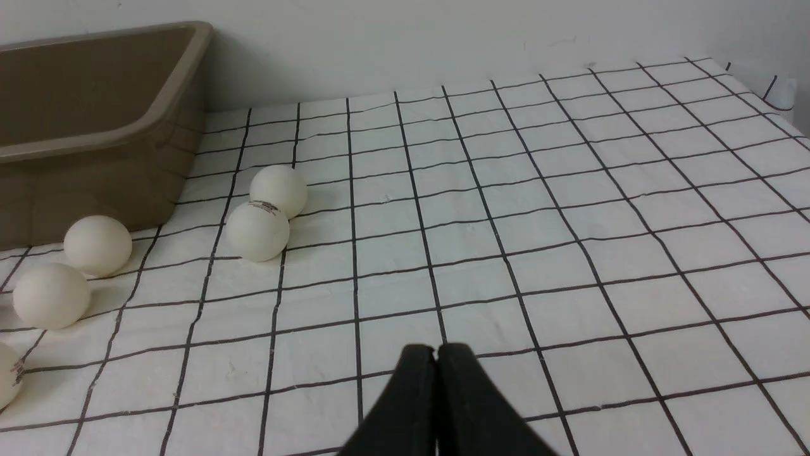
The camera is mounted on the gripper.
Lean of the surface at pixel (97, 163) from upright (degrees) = 19
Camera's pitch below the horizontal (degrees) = 37
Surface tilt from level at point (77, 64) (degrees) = 87
